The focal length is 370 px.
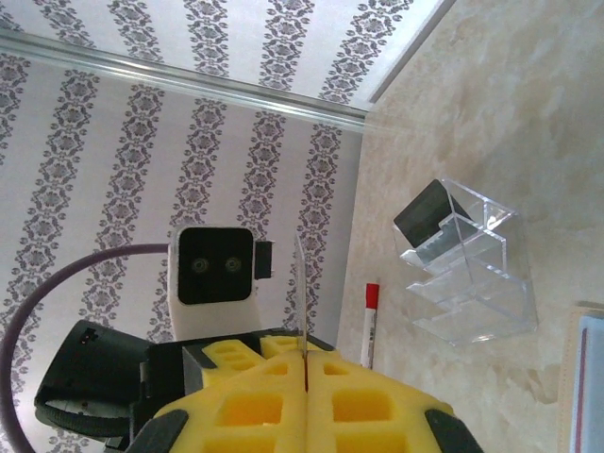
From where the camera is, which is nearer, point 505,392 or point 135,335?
point 505,392

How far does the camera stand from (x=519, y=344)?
0.897ft

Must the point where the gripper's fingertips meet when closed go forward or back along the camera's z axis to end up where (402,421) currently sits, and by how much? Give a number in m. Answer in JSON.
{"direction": "back", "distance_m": 0.034}

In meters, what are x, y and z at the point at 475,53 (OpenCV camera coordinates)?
(0.190, -0.194, 0.404)

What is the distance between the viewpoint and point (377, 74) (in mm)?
702

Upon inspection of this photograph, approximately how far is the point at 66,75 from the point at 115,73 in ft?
0.325

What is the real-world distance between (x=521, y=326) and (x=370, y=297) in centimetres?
29.4

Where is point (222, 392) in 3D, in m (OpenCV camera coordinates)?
(-0.015, 0.030, 0.069)

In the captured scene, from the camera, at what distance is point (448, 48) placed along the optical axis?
18.48 inches

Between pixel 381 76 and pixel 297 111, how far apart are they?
0.208 metres

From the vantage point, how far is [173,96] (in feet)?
2.640

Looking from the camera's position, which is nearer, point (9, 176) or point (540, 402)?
point (540, 402)

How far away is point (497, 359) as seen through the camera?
292 millimetres

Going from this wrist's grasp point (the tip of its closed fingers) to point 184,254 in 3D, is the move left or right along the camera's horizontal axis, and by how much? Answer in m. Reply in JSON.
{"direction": "left", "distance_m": 0.062}

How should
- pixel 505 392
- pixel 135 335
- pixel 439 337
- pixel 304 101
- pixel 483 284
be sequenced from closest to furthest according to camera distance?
pixel 505 392 → pixel 483 284 → pixel 439 337 → pixel 135 335 → pixel 304 101

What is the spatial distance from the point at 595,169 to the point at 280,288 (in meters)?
0.625

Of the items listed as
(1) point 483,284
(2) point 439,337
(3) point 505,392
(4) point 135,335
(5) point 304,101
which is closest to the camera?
(3) point 505,392

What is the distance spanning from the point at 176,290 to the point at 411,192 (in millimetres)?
392

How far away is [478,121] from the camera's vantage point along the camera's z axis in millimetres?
375

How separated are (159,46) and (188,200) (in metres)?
0.305

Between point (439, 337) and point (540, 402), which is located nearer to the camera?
point (540, 402)

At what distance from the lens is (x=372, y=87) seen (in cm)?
75.1

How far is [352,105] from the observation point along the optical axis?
0.830 m

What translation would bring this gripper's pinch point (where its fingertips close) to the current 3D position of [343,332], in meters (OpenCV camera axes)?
(0.077, 0.158, 0.608)

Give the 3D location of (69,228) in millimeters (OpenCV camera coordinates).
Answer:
(-462, -3, 731)

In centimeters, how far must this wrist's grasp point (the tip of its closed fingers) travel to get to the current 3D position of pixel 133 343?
19.6

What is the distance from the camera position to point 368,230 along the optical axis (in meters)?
0.659
